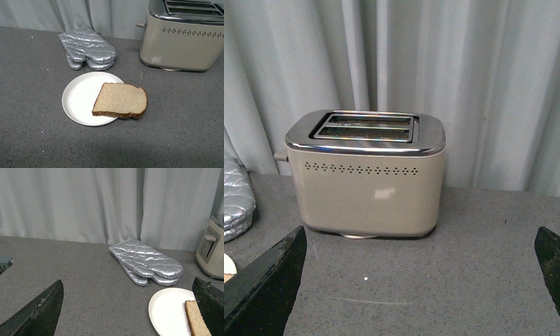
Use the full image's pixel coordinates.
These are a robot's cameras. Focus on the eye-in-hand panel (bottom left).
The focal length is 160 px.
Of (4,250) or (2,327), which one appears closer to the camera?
(2,327)

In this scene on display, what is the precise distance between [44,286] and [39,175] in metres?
0.432

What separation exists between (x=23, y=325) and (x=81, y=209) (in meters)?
0.633

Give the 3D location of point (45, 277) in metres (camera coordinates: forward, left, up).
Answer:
(0.522, 0.226, -0.087)

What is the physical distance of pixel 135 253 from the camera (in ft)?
1.978

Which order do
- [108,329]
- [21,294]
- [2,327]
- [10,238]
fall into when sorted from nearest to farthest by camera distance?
[2,327], [108,329], [21,294], [10,238]

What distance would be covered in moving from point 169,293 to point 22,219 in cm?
69.2

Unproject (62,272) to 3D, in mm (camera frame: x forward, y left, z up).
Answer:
(546, 176, -73)

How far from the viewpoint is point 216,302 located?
78mm

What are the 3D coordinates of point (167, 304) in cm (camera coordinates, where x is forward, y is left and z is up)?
(43.9, -16.0, -15.0)

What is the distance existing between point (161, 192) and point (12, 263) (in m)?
0.624

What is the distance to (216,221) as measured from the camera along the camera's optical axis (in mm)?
501

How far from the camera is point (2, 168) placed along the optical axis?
0.598 m

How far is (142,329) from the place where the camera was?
372 mm

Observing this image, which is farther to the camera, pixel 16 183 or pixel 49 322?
pixel 16 183

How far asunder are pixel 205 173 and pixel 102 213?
395 millimetres

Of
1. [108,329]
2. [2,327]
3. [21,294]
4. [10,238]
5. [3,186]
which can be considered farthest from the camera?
[10,238]

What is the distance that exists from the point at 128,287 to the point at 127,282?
2.2 centimetres

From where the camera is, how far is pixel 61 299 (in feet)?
0.305

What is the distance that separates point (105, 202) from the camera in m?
0.632

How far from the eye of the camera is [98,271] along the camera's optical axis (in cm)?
55.8

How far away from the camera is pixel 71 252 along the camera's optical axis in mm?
655

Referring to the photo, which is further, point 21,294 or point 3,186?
point 3,186
